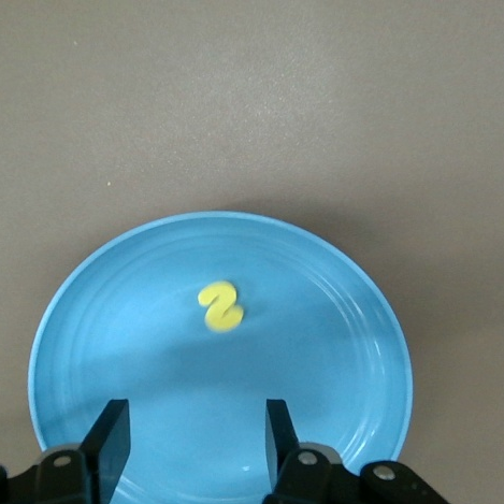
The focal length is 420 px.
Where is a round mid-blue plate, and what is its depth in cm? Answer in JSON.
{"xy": [318, 343], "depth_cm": 22.3}
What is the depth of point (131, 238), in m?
0.199
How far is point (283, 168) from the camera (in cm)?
21.2
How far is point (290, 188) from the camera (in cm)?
21.3
